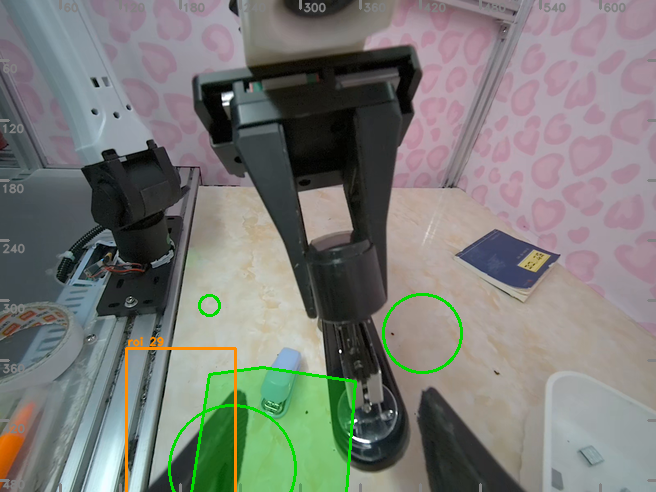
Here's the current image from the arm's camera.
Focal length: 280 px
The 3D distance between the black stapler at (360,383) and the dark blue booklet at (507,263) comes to 0.51 metres.
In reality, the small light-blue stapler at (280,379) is 0.03 metres wide.
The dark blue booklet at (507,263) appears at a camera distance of 0.51 metres.
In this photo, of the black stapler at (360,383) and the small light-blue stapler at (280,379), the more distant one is the small light-blue stapler.
